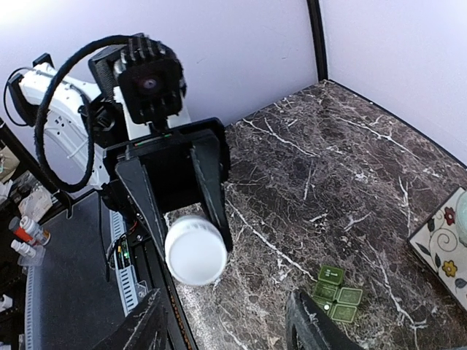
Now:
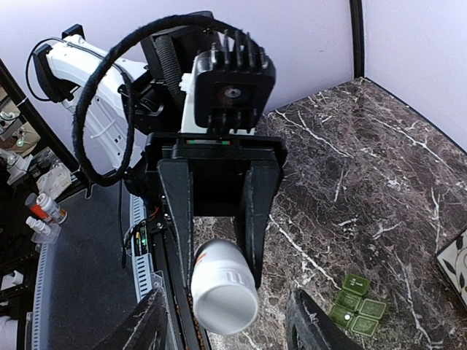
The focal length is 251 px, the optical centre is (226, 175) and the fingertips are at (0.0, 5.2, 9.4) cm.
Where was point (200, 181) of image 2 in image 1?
[158, 176]
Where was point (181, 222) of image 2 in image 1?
[145, 206]
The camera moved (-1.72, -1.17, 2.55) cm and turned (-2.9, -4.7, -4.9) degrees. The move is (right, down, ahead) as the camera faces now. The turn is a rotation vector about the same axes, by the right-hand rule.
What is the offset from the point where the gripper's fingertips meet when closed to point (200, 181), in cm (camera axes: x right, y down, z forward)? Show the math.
Match in image 1: (158, 176)
Lens distortion: too large to triangulate
Depth by eye ≈ 17.2 cm
Right of the camera = (x - centre x) × depth / focal length = (200 - 226) × 17.2 / 251 = -1.8 cm
Down from the camera = (y - centre y) × depth / focal length = (181 - 175) × 17.2 / 251 = 0.4 cm
Offset = (right, down, depth) - fingertips = (-1.8, 0.4, 17.2) - (0.0, 5.2, 9.4) = (-1.8, -4.8, 7.8) cm
Between the fingers? no
